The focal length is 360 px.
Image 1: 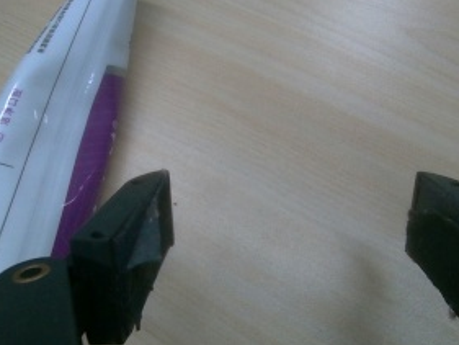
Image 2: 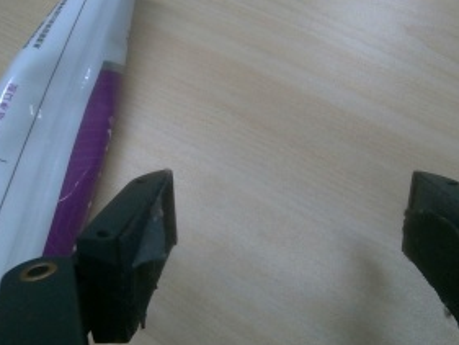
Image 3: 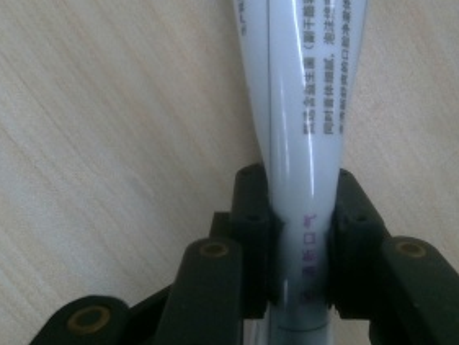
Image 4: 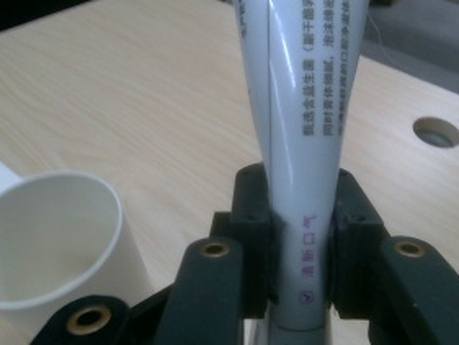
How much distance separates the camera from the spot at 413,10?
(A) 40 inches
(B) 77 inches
B
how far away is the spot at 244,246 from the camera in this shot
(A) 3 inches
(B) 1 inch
A
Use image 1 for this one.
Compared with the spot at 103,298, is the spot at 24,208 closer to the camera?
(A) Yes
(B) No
B
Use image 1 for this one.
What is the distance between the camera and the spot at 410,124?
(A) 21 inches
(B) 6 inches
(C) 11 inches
B
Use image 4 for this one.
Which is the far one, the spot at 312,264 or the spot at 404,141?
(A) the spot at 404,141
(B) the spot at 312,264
A
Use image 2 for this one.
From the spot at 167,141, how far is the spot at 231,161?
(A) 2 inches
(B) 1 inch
B
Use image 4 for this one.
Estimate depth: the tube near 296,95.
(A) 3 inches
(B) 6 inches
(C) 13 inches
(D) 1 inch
A
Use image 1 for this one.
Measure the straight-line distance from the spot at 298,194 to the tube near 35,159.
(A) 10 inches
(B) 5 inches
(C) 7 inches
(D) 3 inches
D
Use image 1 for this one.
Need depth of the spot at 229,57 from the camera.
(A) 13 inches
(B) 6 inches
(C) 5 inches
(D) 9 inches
B
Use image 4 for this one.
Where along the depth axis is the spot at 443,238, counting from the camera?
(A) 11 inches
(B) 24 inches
A
